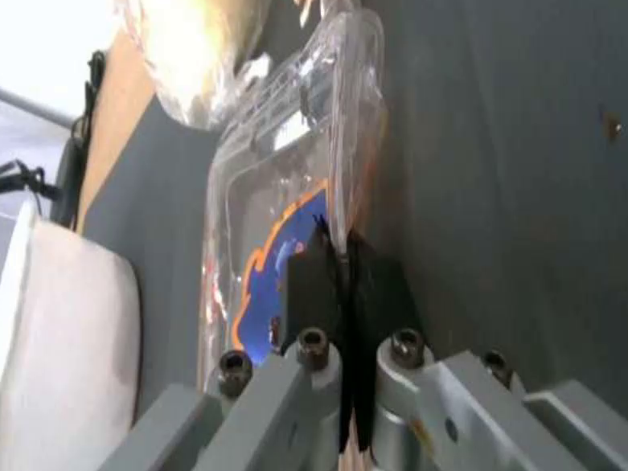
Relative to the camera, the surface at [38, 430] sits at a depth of 24 centimetres.
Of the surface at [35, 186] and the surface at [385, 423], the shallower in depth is the surface at [385, 423].
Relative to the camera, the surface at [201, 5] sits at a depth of 21 centimetres.
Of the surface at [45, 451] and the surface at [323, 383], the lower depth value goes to the surface at [323, 383].
